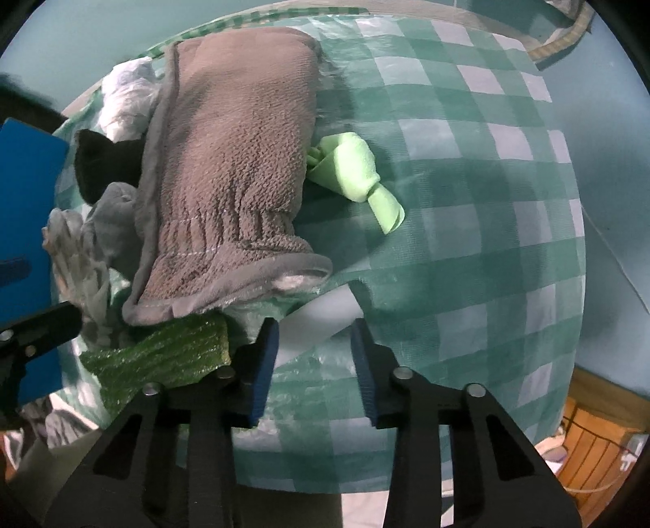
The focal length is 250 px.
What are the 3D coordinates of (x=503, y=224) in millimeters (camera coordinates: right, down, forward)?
(122, -24, 126)

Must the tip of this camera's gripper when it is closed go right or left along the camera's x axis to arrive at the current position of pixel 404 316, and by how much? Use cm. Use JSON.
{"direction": "right", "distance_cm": 5.0}

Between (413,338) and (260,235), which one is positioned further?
(413,338)

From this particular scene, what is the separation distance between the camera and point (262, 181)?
109 mm

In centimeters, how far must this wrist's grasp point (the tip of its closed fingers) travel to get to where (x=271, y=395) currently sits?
5.7

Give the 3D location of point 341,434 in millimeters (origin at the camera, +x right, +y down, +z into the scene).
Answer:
(18, 113, 136)

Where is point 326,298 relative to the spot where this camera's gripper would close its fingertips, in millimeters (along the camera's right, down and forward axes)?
(5, -18, 3)

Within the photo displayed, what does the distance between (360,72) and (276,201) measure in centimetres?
12.0

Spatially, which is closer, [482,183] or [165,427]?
[165,427]

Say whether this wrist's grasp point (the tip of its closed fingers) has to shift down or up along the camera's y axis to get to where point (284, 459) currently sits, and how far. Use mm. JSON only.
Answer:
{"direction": "down", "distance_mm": 107}

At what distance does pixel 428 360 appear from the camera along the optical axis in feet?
0.430

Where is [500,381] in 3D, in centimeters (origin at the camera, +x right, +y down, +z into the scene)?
(13.0, 8.3, 12.4)

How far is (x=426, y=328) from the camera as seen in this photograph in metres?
0.132

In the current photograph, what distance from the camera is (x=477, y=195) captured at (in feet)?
0.421

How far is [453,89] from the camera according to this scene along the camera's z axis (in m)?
0.129

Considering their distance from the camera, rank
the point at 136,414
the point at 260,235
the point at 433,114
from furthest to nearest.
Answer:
the point at 433,114 → the point at 260,235 → the point at 136,414

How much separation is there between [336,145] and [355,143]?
0.038ft

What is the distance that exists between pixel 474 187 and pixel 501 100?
0.091m

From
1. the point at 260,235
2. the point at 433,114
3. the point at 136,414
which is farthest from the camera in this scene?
the point at 433,114

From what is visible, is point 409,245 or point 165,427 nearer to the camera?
point 165,427

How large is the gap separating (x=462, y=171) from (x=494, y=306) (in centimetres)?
8.7

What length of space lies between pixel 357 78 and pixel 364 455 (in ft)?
0.859

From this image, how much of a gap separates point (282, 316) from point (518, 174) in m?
0.187

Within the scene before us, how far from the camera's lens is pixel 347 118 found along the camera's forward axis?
0.138m

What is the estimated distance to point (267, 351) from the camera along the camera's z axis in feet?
0.295

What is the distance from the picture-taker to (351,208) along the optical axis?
13.7cm

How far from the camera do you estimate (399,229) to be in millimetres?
134
